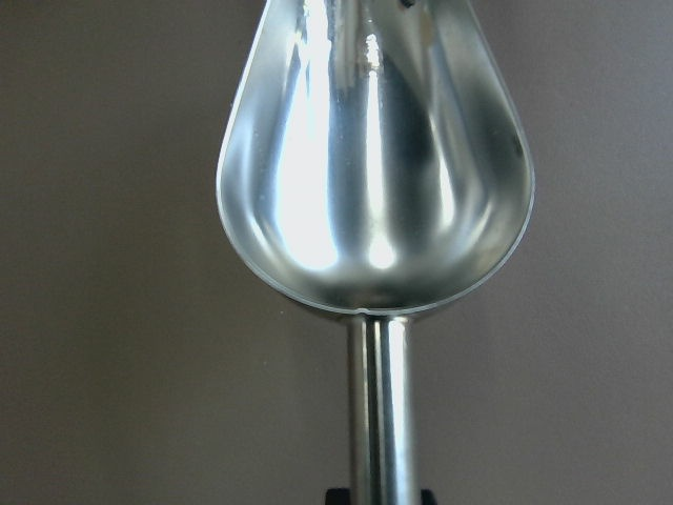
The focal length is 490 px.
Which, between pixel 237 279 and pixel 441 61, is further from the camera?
pixel 237 279

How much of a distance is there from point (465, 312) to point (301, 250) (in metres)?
0.13

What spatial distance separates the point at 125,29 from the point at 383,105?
0.18m

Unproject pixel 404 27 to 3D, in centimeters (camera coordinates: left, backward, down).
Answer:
(-2.4, -17.8, -8.1)

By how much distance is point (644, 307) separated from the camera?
23.9 centimetres

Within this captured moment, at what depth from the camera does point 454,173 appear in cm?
15.6

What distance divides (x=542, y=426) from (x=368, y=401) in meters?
0.17

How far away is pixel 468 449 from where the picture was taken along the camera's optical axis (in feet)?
0.79

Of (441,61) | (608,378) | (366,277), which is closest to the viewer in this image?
(366,277)

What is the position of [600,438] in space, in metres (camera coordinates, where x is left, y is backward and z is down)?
(-0.128, -0.237, 0.091)

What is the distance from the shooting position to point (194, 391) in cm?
25.2

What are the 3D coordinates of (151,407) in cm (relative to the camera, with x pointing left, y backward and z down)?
(9.7, -25.3, 8.2)

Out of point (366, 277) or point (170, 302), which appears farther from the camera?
point (170, 302)

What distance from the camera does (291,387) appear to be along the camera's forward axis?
249mm

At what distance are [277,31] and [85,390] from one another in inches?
8.09

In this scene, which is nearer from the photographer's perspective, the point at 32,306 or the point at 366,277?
the point at 366,277

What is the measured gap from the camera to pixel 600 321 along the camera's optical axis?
24.0cm

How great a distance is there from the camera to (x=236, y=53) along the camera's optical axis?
261 mm

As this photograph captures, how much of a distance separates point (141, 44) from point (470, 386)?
251 mm

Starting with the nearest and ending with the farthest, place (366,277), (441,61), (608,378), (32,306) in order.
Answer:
(366,277) < (441,61) < (608,378) < (32,306)

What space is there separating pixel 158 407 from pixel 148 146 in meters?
0.14

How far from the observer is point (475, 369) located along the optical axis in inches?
9.57

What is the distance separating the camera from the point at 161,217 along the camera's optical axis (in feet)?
0.85
